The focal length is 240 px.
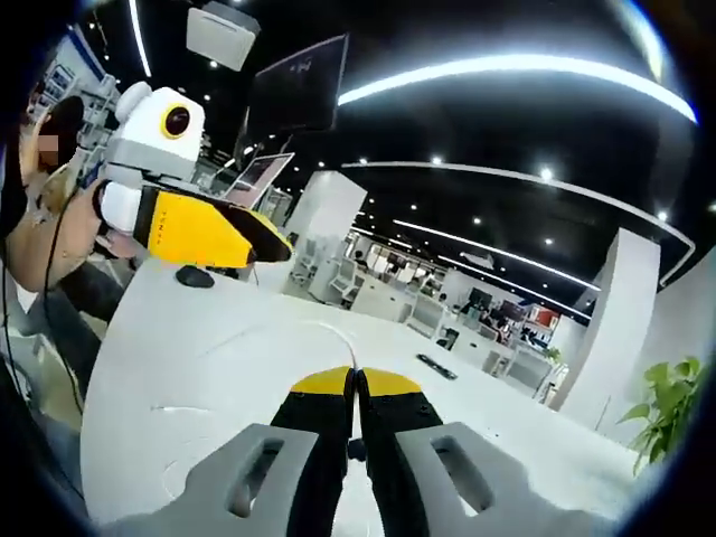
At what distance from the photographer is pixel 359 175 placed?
4861mm

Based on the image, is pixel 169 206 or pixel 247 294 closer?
pixel 169 206

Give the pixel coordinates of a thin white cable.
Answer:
(351, 351)

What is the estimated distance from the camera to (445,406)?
0.428 metres

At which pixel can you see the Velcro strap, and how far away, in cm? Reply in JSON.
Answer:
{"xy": [355, 451], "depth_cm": 21.8}

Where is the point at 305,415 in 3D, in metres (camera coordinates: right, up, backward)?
(-0.017, -0.052, -0.069)

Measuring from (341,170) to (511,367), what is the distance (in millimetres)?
4971

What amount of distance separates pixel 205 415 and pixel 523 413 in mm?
815

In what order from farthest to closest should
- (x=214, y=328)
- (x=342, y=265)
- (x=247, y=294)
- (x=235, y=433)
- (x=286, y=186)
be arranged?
1. (x=286, y=186)
2. (x=342, y=265)
3. (x=247, y=294)
4. (x=214, y=328)
5. (x=235, y=433)

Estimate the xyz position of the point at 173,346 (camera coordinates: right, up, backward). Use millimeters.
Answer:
(-243, -106, -234)

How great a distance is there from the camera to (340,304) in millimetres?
3624

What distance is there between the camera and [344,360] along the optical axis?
0.476m

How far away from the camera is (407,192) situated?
4.616 meters

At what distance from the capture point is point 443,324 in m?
2.504

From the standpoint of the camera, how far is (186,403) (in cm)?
16.7

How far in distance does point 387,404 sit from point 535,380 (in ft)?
7.516

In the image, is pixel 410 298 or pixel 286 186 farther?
pixel 286 186

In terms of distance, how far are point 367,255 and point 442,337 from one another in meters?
3.009

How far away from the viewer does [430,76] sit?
1.397 meters
